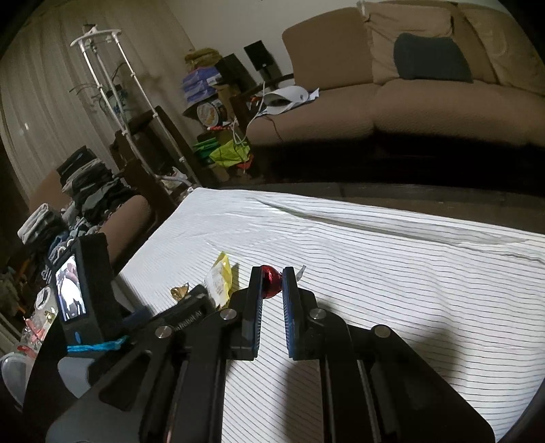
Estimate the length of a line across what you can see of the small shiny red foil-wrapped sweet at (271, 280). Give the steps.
Real size ≈ 1.8 cm
Edge pixels: (271, 266), (272, 296)
Size in the image = √((272 - 271)² + (296 - 266)²) = 30 px
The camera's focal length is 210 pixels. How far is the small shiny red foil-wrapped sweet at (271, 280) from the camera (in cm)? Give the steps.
Depth = focal length · real size / size in the image = 210 · 1.8 / 30 = 12.6 cm
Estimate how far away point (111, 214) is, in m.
0.803
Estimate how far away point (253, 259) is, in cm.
24.5
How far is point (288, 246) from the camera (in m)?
0.235
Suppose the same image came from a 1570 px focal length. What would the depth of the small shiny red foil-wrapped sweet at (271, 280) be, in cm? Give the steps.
Depth = focal length · real size / size in the image = 1570 · 1.8 / 30 = 94.2 cm
